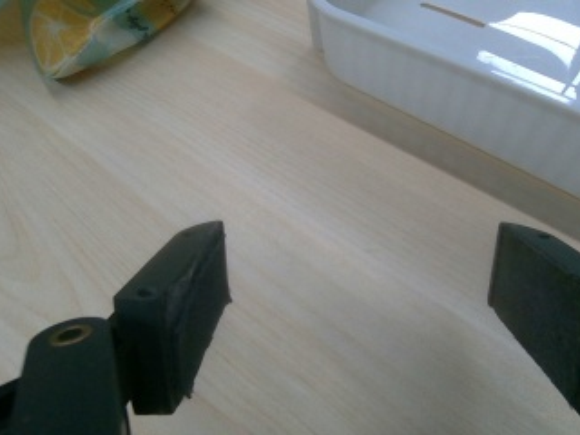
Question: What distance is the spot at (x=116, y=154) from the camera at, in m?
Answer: That's 0.176 metres.

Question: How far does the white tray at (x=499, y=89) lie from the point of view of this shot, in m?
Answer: Maybe 0.119 metres.

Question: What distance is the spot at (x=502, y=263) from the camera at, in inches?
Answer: Somewhere near 3.5 inches.

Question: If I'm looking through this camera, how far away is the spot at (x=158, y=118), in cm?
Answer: That's 18.3 centimetres.

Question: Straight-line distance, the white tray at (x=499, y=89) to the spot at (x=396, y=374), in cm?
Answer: approx 9.4 centimetres

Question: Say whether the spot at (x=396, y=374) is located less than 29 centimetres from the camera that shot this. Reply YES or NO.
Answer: YES

